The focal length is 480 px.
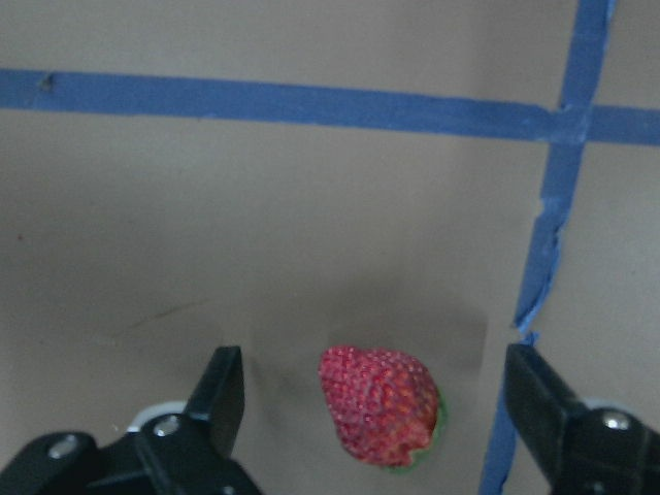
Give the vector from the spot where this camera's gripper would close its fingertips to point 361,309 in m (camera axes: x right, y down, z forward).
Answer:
(-0.005, -0.019, -0.014)

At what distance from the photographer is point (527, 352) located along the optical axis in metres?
0.139

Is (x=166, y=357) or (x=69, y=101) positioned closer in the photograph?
(x=69, y=101)

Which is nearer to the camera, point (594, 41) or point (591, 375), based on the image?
point (594, 41)

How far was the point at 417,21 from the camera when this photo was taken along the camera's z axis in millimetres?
121

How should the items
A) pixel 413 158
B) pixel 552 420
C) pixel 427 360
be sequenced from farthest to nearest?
pixel 427 360 > pixel 413 158 > pixel 552 420

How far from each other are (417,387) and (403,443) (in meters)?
0.015

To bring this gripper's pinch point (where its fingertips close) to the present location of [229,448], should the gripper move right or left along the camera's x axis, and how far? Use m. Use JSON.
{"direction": "left", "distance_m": 0.039}

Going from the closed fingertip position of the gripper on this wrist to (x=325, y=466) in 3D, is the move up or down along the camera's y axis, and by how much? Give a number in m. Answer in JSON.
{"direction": "down", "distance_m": 0.036}

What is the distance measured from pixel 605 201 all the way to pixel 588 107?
28mm

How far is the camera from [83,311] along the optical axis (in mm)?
141

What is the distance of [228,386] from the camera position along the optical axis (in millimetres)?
124

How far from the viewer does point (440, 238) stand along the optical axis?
139 millimetres

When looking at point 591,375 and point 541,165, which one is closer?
point 541,165

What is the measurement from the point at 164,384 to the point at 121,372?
0.013 m

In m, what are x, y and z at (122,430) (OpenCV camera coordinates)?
(-0.069, 0.059, 0.154)

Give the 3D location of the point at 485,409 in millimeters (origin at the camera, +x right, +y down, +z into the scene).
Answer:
(48, 54, 158)

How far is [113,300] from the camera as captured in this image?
14.0 cm

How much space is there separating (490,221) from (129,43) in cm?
10.6

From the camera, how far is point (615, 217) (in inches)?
5.49

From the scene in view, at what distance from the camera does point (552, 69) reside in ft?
0.414

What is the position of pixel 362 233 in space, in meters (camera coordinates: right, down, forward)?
(0.007, -0.003, 0.138)

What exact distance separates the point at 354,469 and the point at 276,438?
2.9 cm

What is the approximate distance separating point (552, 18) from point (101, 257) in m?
0.137

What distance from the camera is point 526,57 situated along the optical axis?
0.125 metres

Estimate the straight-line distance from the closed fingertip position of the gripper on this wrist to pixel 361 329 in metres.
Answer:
0.018

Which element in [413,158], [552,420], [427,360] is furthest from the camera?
[427,360]
